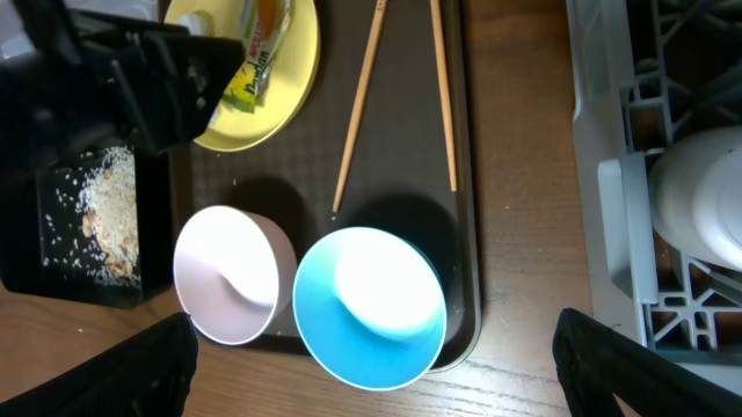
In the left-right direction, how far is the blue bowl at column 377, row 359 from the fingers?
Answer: right: 0.7 centimeters
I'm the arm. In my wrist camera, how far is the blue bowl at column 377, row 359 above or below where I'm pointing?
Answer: down: 16.1 centimeters
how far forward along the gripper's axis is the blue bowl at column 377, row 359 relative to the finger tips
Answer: 14.7 centimeters
